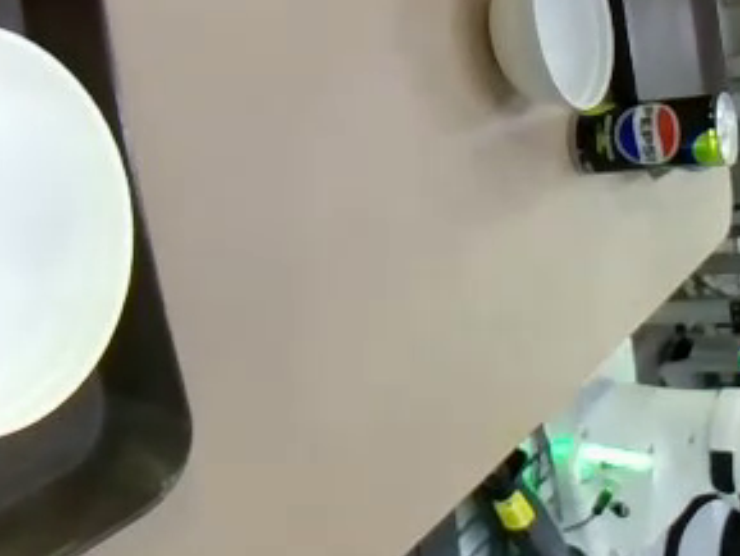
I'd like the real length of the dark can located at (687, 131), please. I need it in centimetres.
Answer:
12.3 centimetres.
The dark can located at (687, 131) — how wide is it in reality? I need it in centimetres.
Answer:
4.8 centimetres.
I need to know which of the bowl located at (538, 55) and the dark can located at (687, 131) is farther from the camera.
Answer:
The dark can.
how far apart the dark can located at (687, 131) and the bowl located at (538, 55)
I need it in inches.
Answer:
6.5 inches.
